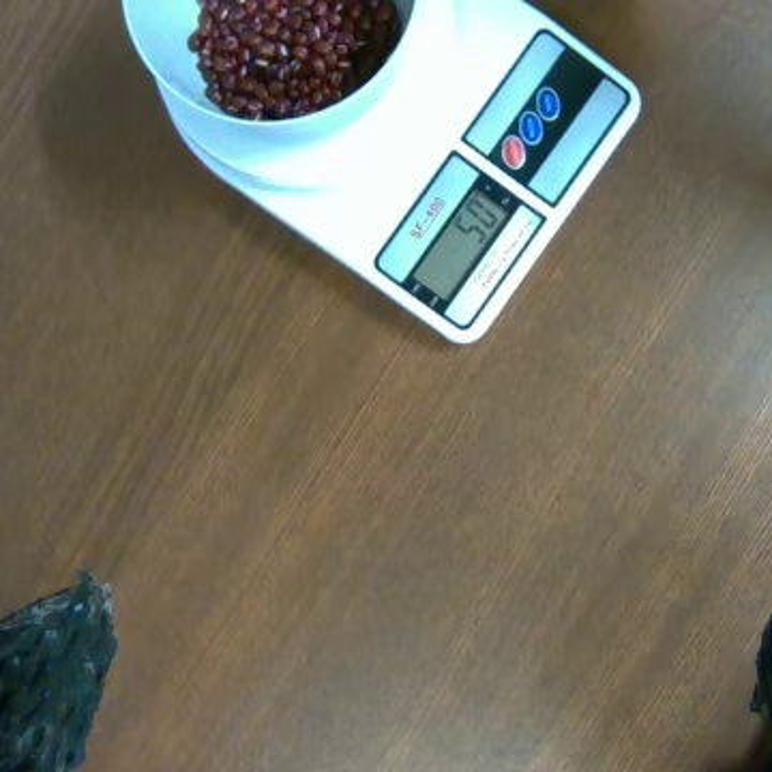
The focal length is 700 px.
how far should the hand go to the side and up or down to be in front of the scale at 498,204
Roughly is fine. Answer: right 24 millimetres / up 4 millimetres
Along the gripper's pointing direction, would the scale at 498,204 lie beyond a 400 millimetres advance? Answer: no
